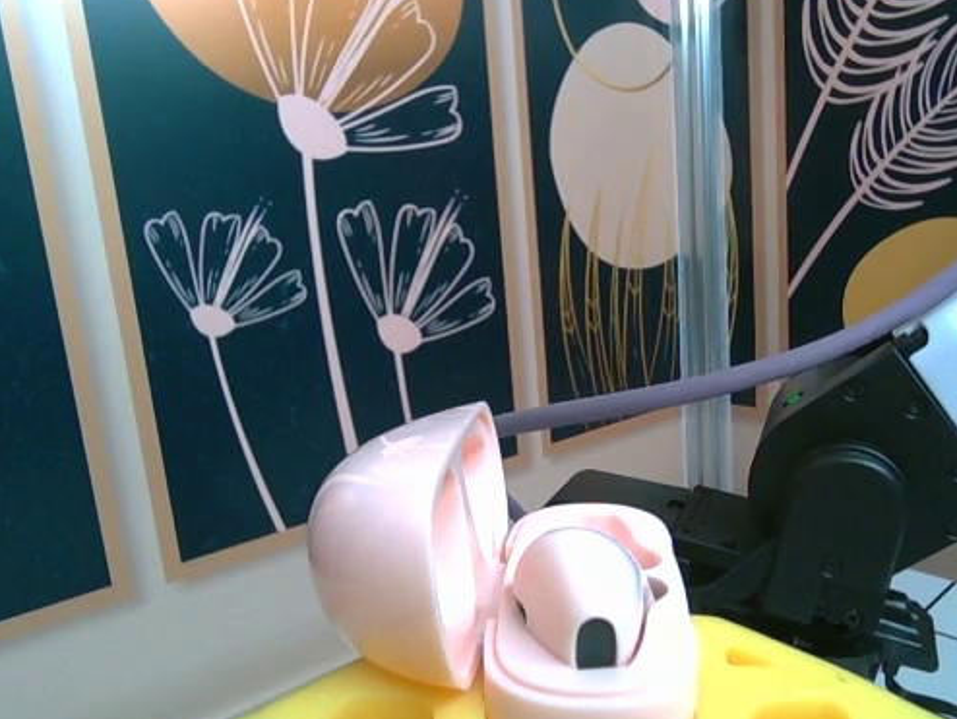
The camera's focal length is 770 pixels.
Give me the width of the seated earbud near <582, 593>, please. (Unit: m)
about 0.013 meters
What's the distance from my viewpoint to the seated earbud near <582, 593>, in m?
about 0.069 meters
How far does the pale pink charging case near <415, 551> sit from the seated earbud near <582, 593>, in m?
about 0.015 meters
